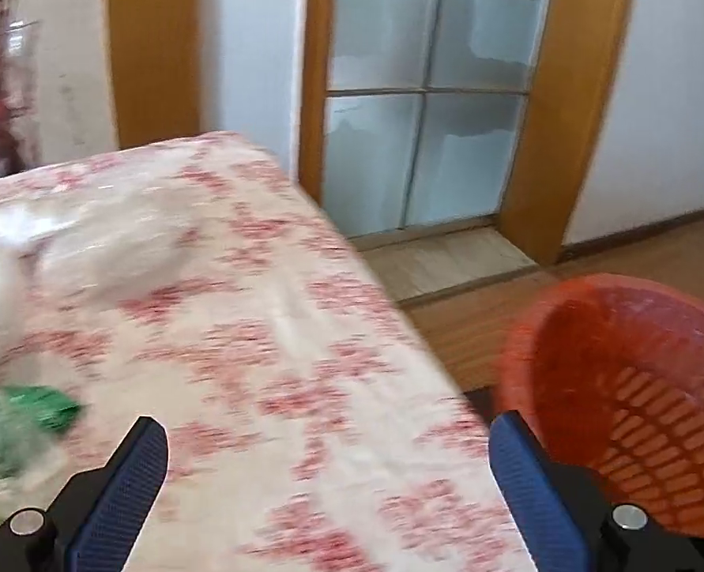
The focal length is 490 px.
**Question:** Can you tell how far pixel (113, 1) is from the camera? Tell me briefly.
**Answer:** In camera coordinates, pixel (113, 1) has a depth of 63.0 centimetres.

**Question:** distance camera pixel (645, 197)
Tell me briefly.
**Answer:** Pixel (645, 197) appears at a camera distance of 182.4 centimetres.

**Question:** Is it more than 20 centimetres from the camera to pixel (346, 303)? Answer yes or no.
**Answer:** yes

